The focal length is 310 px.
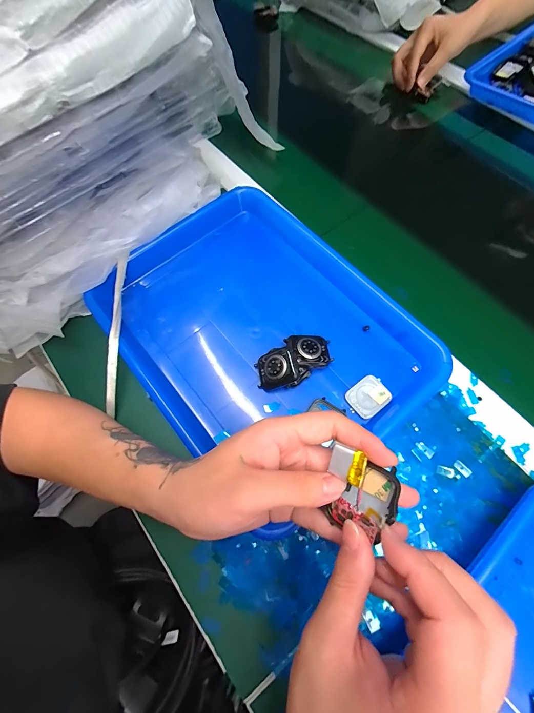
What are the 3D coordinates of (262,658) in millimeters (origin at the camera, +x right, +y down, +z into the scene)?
(-4, 237, 241)

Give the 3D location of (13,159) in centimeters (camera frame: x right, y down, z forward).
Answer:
(-18.1, -14.0, 21.8)

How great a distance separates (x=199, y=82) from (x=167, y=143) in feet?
0.19

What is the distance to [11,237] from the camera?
0.843 ft

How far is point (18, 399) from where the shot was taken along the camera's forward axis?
26.7 centimetres

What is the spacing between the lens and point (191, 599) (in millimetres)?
258

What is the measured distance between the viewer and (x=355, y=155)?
1.93 meters

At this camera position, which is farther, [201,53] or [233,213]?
[233,213]

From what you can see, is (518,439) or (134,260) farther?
(134,260)

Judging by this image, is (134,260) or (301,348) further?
(134,260)

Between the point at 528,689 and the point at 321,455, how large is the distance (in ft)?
0.76

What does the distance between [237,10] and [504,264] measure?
3.028 ft

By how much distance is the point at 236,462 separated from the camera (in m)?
0.18

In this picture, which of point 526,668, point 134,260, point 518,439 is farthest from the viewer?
point 134,260

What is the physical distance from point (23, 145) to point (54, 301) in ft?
0.48

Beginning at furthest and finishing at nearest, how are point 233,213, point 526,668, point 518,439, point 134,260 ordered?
point 233,213 → point 134,260 → point 518,439 → point 526,668

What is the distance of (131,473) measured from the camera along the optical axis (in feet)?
0.69

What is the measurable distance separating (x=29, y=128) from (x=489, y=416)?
0.45m

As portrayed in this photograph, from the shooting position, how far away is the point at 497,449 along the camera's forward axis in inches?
11.38

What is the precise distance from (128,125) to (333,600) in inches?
14.57

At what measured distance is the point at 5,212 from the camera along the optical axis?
0.24 m

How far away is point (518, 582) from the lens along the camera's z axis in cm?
24.4

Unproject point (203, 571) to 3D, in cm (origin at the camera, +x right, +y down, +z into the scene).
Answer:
(-5.5, 18.5, 26.4)
